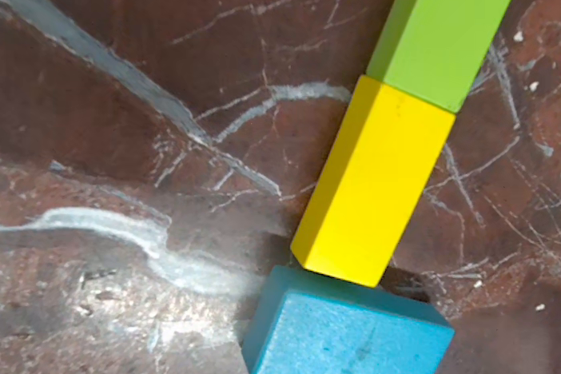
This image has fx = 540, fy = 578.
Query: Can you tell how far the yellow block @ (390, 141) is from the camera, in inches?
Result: 5.5 inches
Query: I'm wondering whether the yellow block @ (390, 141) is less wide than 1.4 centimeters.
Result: nope
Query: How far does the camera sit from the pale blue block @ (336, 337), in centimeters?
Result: 15.7 centimeters
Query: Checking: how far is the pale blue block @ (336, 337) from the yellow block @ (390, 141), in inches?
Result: 2.2 inches
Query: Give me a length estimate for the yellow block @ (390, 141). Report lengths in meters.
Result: 0.050 meters
